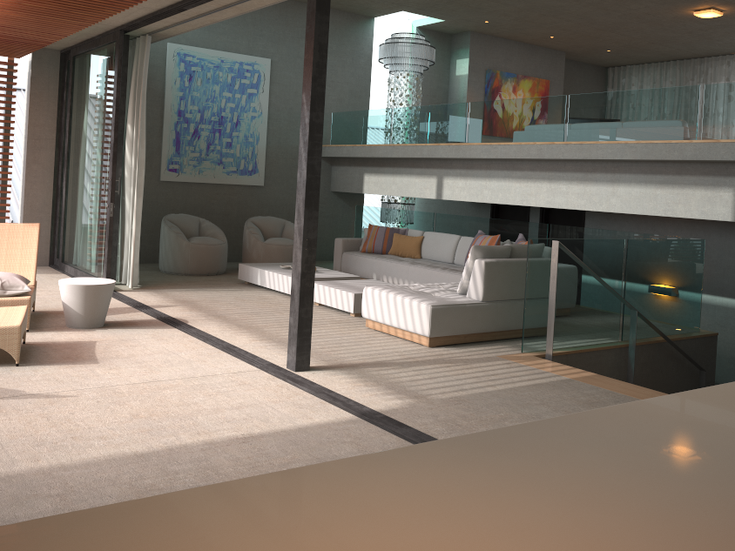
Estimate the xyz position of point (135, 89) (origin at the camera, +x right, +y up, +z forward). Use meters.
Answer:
(-2.73, 2.18, 8.87)

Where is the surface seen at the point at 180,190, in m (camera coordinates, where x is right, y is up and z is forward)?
(-2.82, 1.29, 11.56)

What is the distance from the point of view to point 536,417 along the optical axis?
190 inches

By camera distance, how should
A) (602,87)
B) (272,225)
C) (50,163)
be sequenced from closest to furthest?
(50,163)
(272,225)
(602,87)

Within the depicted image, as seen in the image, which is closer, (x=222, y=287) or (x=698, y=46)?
(x=222, y=287)

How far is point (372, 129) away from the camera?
1197cm

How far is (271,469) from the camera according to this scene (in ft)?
12.4

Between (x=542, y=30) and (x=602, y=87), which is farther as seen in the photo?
(x=602, y=87)

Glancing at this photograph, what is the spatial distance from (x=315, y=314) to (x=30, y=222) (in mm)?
4843

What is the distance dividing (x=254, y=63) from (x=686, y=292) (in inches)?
289

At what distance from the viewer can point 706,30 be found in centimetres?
1274

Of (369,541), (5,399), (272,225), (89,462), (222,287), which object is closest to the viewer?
(369,541)

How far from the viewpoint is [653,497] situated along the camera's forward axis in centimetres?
125

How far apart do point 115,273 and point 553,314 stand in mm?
5243

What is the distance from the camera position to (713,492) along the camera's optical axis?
50.5 inches

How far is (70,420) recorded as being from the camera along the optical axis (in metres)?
4.32

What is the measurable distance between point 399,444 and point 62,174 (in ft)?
25.9

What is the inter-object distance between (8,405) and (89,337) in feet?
6.23

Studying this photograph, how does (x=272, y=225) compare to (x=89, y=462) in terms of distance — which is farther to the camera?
(x=272, y=225)

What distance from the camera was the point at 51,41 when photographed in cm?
840

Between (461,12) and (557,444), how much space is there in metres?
11.9

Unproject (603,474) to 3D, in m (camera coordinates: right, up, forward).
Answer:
(0.39, -0.33, 1.33)

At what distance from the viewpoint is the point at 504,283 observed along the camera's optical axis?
702 centimetres
